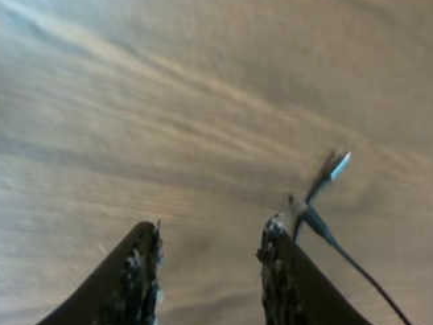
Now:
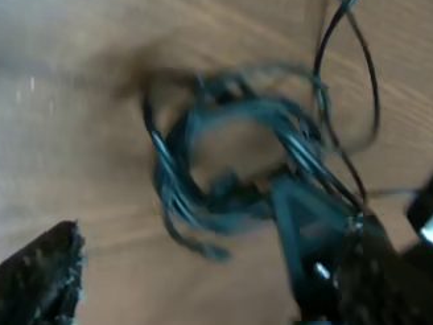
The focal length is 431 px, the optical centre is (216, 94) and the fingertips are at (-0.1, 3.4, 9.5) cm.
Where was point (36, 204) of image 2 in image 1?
out of view
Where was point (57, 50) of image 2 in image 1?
[16, 123]
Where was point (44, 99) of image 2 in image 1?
[6, 175]
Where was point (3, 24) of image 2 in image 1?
out of view
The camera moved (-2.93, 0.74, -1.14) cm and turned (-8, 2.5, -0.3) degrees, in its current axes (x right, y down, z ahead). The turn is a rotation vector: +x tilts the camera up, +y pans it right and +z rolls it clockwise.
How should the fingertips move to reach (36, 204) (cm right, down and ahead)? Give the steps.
In image 1: out of view, so can't triangulate
Estimated depth ≈ 26.9 cm
Right of the camera = (x - centre x) * depth / focal length = (36 - 216) * 26.9 / 431 = -11.2 cm
Down from the camera = (y - centre y) * depth / focal length = (204 - 94) * 26.9 / 431 = 6.9 cm
From the fingertips = (right, down, depth) - fingertips = (-11.2, 6.9, 26.9) - (-0.1, 3.4, 9.5) = (-11.1, 3.5, 17.4) cm
Would closing now pinch that exact spot? no
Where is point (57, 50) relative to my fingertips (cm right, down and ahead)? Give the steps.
In image 1: (16, 123)
Lens distortion: small
With the camera's turn undone = (16, 123) rotated by (8, -2.5, 0.3) degrees = (-7, 62)
Parallax in x = -7 - 57 = -64 px
Pixels from centre = -7 - 216 = -223 px
Depth = (focal length * move right - pixels from centre * move ahead) / parallax = (431 * (-2.93) - (-223) * (-1.14)) / (-64) = (-1262.83 - 254.22) / (-64) = -1517.05 / (-64) = 23.7 cm
Right of the camera = (x - centre x) * depth / focal length = (57 - 216) * 23.7 / 431 = -8.7 cm
Down from the camera = (y - centre y) * depth / focal length = (50 - 94) * 23.7 / 431 = -2.4 cm
From the fingertips = (right, down, depth) - fingertips = (-8.7, -2.4, 23.7) - (-0.1, 3.4, 9.5) = (-8.6, -5.8, 14.2) cm
Would closing now pinch that exact spot? no
